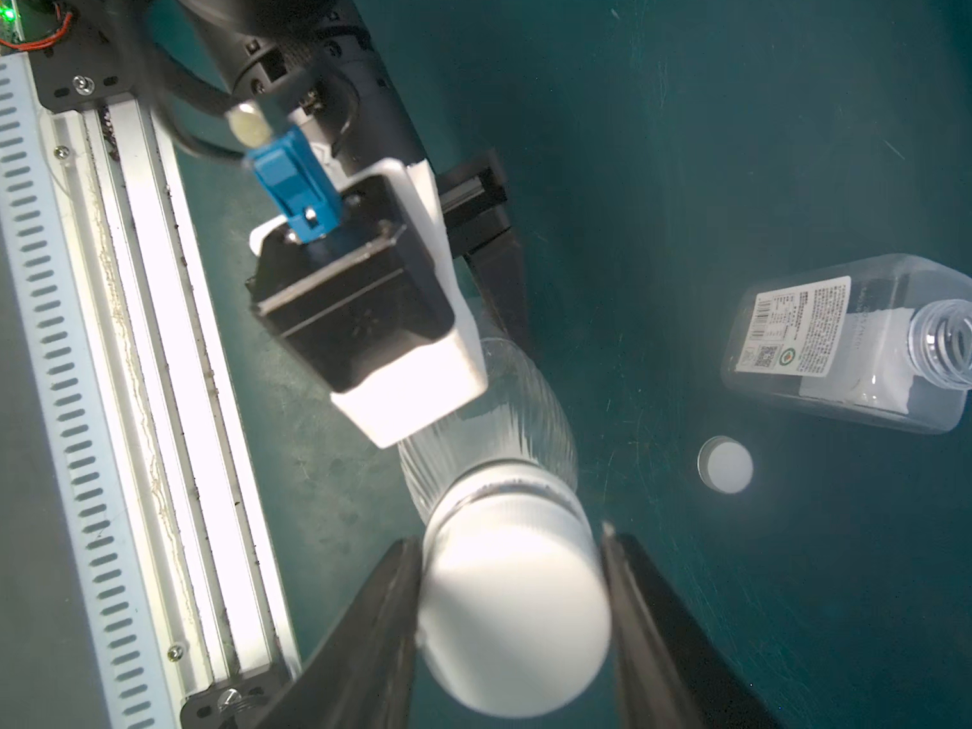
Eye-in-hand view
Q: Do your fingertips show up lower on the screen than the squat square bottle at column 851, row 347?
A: yep
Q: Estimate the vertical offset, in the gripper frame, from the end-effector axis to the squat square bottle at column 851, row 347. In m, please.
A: down by 0.031 m
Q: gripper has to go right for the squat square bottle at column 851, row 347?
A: yep
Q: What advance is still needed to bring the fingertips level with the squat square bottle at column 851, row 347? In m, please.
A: 0.146 m
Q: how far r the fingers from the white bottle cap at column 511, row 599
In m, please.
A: 0.010 m
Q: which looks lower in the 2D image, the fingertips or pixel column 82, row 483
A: the fingertips
